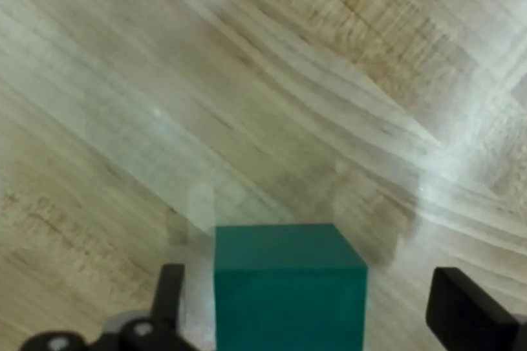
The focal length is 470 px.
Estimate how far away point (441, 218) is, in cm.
17.4
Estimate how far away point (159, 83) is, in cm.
16.0
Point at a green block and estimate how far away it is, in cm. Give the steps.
Location: (291, 270)
Endpoints: (216, 313), (364, 309)
Size in pixels = sqrt((364 - 216)^2 + (313 - 309)^2) = 148 px
True size: about 4.2 cm
Depth = focal length * true size / size in pixels = 470 * 4.2 / 148 = 13.3 cm
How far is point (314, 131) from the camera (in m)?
0.165
